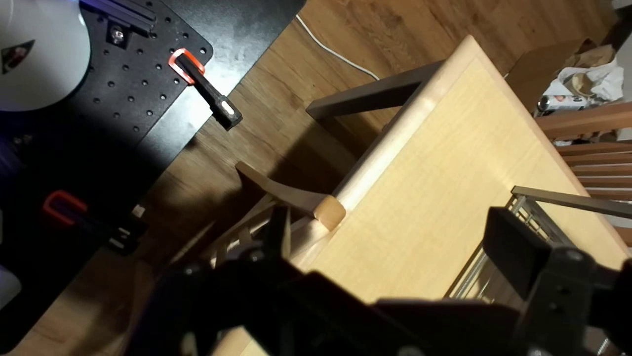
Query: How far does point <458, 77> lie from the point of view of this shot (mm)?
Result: 573 millimeters
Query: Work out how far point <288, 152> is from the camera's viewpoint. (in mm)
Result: 1420 millimeters
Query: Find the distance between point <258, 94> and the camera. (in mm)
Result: 1349 millimeters
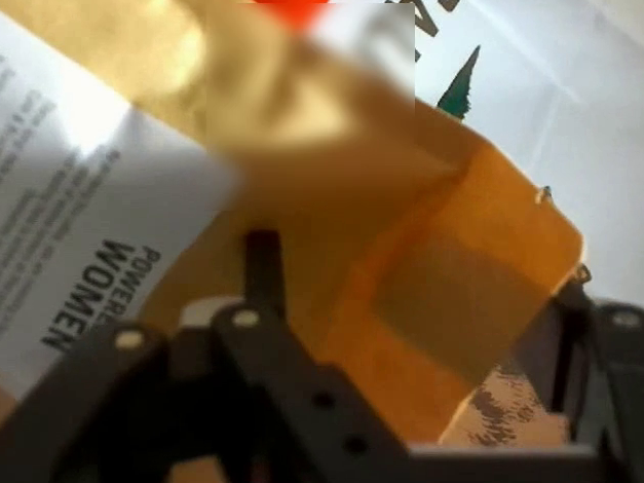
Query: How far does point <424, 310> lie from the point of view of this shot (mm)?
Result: 172 millimeters
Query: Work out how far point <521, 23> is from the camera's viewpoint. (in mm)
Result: 1109 millimeters
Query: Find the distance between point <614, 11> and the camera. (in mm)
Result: 1229 millimeters
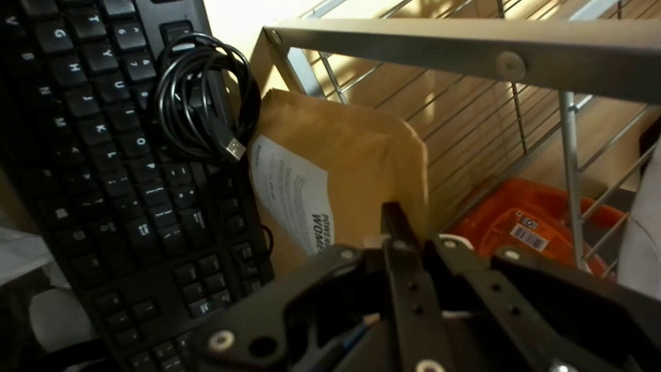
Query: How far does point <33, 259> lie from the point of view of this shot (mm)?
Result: 282 millimeters
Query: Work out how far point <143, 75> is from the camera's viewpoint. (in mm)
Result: 246 millimeters
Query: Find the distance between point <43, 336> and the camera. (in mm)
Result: 321 millimeters
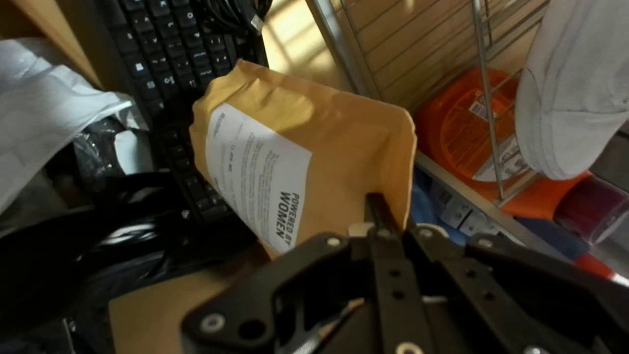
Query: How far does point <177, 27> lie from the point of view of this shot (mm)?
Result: 342 millimeters
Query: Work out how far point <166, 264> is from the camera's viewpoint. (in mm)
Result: 473 millimeters
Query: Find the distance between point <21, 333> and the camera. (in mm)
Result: 390 millimeters
